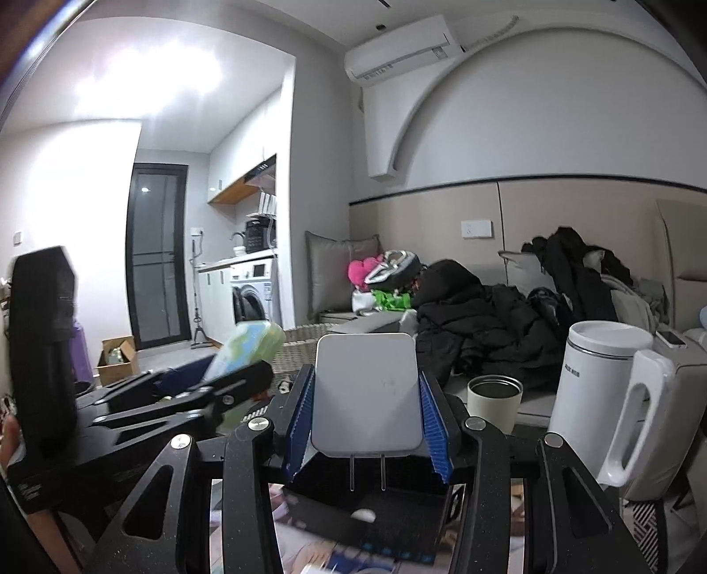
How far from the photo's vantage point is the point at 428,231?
150.6 cm

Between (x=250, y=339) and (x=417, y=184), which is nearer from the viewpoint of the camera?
(x=250, y=339)

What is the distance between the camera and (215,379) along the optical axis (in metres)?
0.12

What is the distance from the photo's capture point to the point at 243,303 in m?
1.59

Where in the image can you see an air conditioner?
(402, 49)

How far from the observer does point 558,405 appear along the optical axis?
0.28 meters

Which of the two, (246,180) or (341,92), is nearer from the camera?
(341,92)

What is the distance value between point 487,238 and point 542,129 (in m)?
0.74

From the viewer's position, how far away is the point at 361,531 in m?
0.20

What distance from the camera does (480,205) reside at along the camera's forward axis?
1293 millimetres

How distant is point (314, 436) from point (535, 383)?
0.77m

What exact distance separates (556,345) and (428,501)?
2.035ft

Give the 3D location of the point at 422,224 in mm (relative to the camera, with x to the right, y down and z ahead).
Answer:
(332, -482, 1523)

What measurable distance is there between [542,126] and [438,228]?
2.947 feet

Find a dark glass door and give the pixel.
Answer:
(156,256)

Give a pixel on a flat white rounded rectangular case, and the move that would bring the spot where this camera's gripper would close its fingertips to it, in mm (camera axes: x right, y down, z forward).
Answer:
[366,393], offset (-1, -1, -24)

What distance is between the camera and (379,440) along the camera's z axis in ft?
0.31

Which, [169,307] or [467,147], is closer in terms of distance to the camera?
[467,147]

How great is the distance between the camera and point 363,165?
1.75 metres

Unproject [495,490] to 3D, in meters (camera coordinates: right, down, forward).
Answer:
(0.031, 0.045, 0.049)
